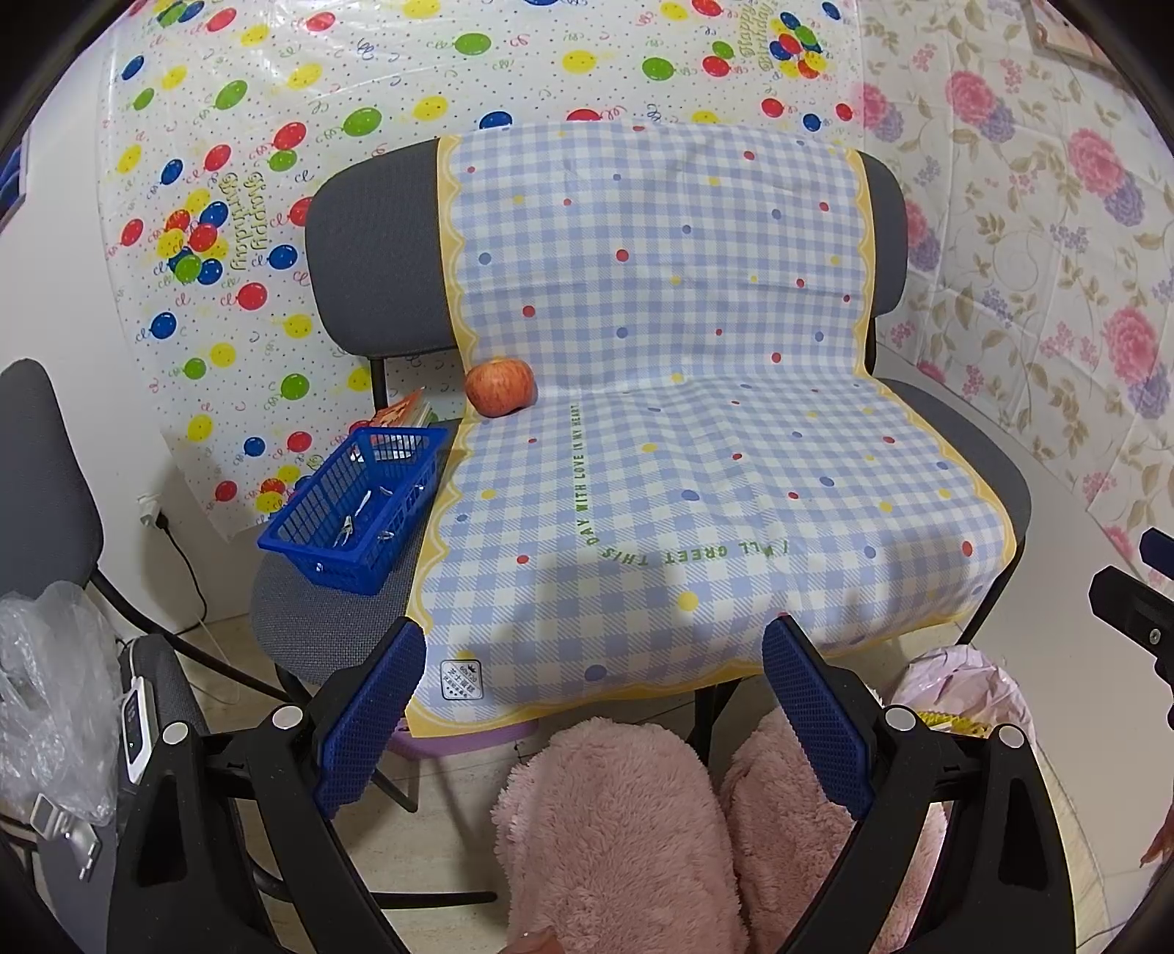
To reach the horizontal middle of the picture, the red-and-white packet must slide right.
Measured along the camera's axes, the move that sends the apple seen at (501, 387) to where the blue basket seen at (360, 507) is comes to 121 mm to the left, 134 mm down and 99 mm back.
